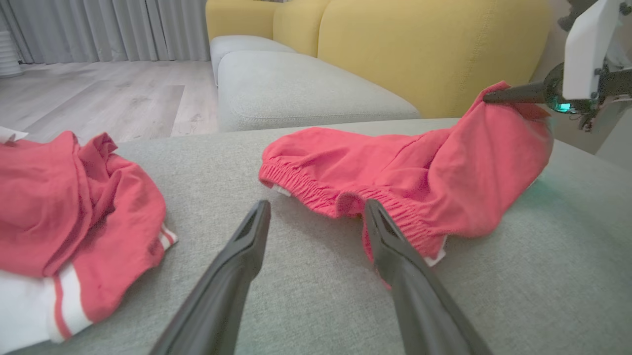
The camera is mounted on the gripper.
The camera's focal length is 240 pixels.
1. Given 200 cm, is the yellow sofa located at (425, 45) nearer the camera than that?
Yep
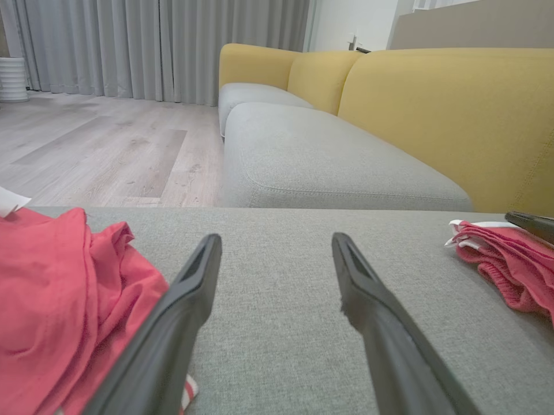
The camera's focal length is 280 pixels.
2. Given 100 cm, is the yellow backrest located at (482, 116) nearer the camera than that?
Yep
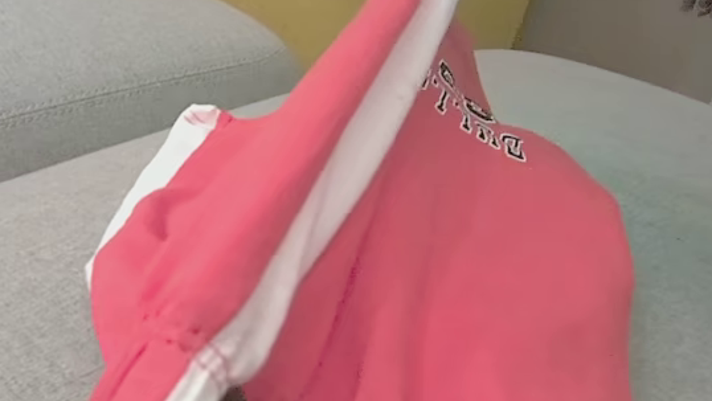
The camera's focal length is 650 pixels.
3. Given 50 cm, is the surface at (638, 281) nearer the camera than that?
Yep
